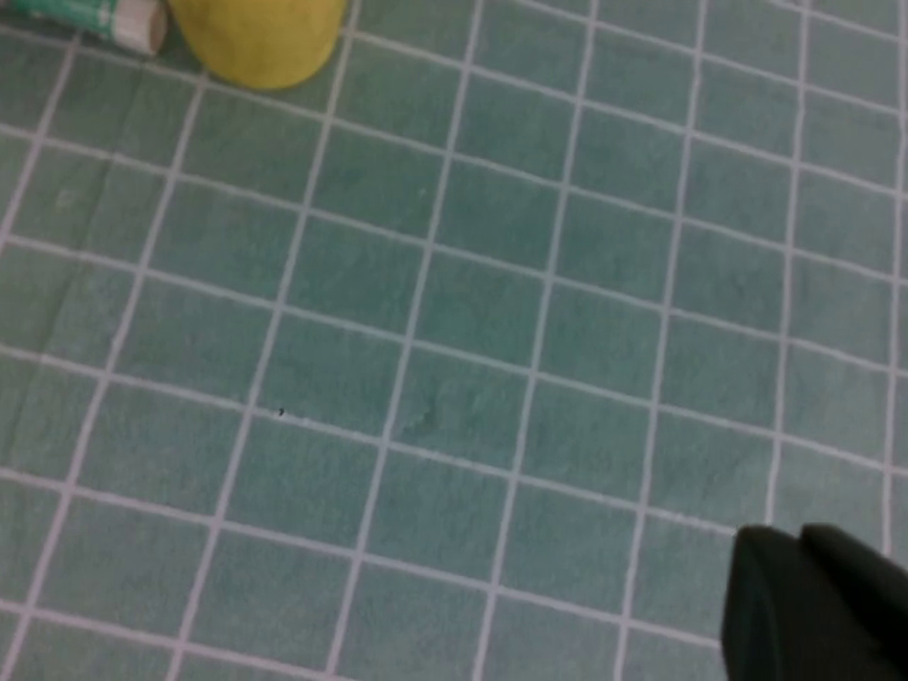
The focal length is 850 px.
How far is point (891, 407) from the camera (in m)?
0.357
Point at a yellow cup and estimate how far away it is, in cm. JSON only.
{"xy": [260, 43], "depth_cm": 30.2}
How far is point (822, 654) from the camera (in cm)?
7.9
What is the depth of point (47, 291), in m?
0.303
